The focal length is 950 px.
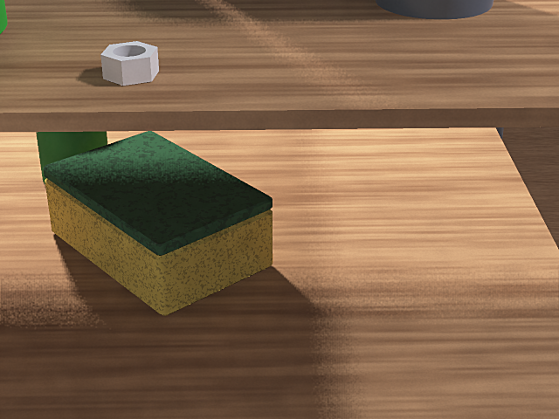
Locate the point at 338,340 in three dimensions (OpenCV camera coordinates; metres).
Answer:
(0.026, 0.057, 0.417)

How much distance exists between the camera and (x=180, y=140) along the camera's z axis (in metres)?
0.59

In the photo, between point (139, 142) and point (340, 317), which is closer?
point (340, 317)

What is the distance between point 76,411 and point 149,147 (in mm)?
165

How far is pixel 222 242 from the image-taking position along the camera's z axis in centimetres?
43.6

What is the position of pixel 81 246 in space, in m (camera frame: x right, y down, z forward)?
(-0.098, 0.018, 0.472)

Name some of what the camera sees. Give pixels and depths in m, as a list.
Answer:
- nut (129, 63): 0.297 m
- sponge (160, 219): 0.431 m

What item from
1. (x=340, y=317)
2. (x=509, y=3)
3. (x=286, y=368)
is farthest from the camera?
(x=340, y=317)

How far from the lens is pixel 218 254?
1.434 feet

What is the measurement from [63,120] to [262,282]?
191 millimetres

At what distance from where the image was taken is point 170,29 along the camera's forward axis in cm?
34.8

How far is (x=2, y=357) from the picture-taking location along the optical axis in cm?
40.6

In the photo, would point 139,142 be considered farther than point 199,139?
No

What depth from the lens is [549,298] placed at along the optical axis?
0.44m

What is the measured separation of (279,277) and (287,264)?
12mm

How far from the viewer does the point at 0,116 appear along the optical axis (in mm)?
283

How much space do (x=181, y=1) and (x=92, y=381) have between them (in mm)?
159

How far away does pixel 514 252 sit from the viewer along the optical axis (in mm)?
479
